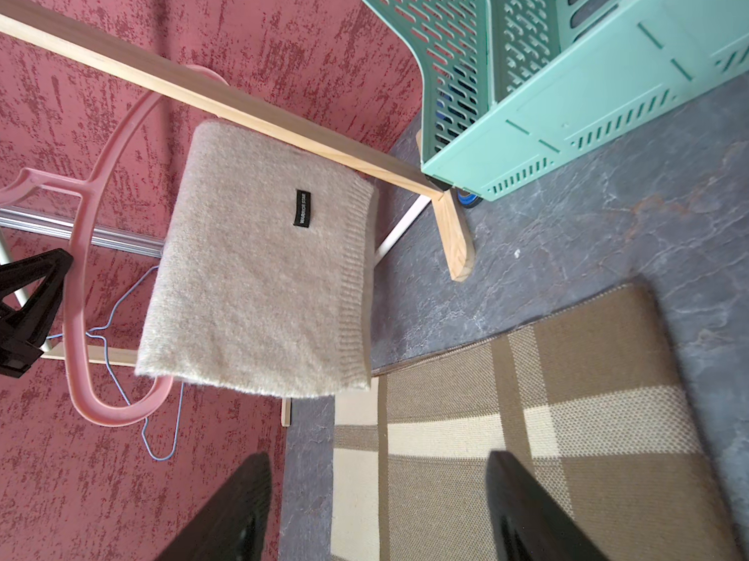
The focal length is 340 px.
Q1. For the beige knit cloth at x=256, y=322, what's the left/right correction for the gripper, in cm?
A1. 13.7 cm to the left to line up with the beige knit cloth at x=256, y=322.

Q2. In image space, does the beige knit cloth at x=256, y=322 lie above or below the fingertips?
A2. In the image, the beige knit cloth at x=256, y=322 is above the fingertips.

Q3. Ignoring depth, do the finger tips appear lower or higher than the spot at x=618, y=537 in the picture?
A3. In the picture, the finger tips appear higher than the spot at x=618, y=537.

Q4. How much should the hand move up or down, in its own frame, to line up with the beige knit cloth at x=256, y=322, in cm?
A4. The gripper's vertical error to the beige knit cloth at x=256, y=322, expressed in its own frame, is 12.7 cm down.

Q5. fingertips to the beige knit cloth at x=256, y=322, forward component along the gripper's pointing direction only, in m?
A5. 0.265 m forward.

